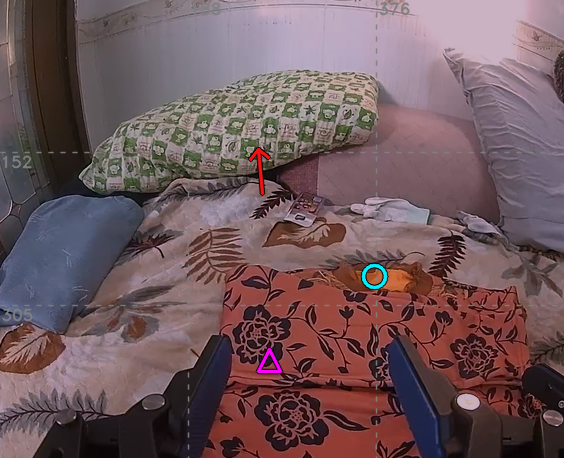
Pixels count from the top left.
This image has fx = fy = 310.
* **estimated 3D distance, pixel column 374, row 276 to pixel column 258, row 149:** 34.0 centimeters
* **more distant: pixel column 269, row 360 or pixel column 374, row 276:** pixel column 374, row 276
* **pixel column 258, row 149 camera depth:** 62.0 centimeters
